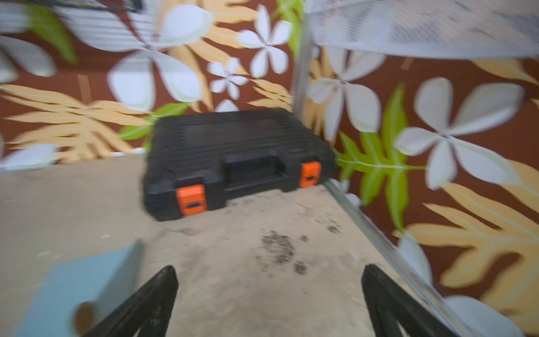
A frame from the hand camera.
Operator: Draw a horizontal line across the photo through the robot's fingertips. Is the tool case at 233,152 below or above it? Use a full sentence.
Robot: The tool case at 233,152 appears above the robot's fingertips in the photo.
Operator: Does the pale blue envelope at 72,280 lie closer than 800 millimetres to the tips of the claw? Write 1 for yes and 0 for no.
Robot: 1
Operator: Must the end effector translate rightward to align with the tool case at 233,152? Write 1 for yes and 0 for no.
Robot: 0
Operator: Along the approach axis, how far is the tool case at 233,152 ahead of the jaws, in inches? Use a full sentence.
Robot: Depth-wise, along the approach, the tool case at 233,152 lies in front of the fingers by 11.0 inches.
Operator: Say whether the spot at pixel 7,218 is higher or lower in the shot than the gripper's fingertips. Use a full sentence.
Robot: In the shot, the spot at pixel 7,218 appears higher than the gripper's fingertips.
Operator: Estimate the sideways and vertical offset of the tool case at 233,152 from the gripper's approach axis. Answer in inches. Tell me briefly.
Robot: Go 2.7 inches to the left and 2.0 inches down.
